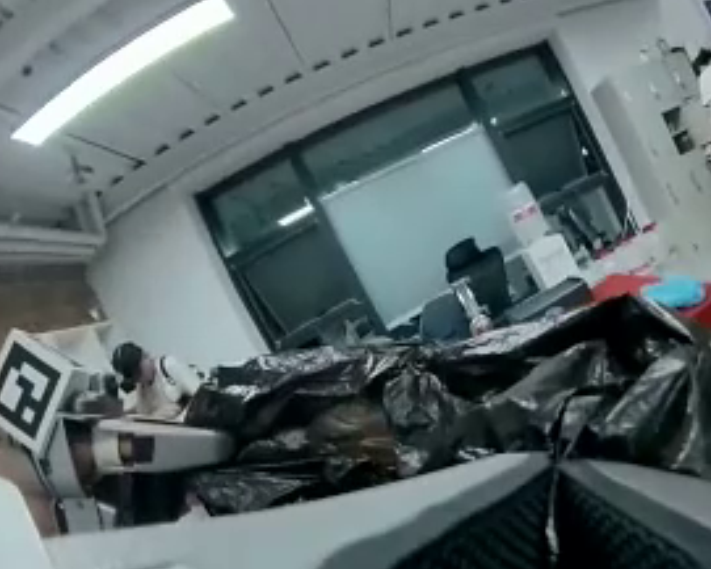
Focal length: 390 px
Along the optical axis, the spot at <612, 221> lies beyond the spot at <691, 161> by 0.91 m.
The estimated depth of the spot at <557, 195> from the camera is 3.30 m.
Between the spot at <203, 302> and the spot at <263, 48>, the one lying at greater depth is the spot at <203, 302>.
Between the spot at <536, 148> and the spot at <431, 1>, the one lying at greater depth is the spot at <536, 148>.
The 3D distance between the spot at <263, 48> and the spot at <536, 148> comes to 2.45 m.
Taking depth into account, the spot at <431, 1> and the spot at <203, 302> are 2.93 m apart.
The distance from the spot at <612, 221> to the spot at <557, 195> is 0.67 m.
